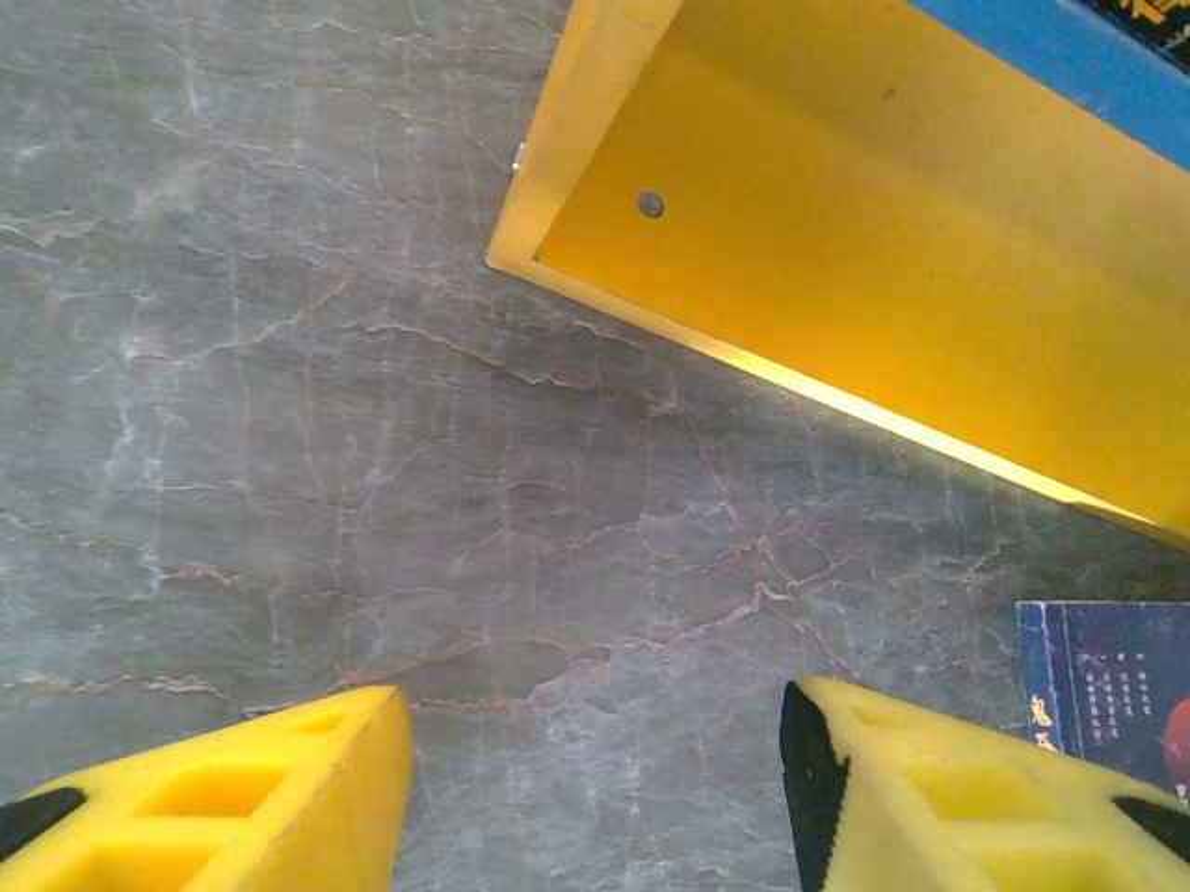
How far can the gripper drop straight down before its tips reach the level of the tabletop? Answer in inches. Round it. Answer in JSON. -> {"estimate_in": 4}
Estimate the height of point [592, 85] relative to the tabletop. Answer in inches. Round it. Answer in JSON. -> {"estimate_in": 3}
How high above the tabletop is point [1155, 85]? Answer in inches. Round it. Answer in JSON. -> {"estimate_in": 6}
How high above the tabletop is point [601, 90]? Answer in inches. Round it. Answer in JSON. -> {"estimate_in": 3}
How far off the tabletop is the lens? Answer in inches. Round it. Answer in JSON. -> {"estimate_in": 8}
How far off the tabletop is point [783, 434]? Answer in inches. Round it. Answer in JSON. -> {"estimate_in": 0}
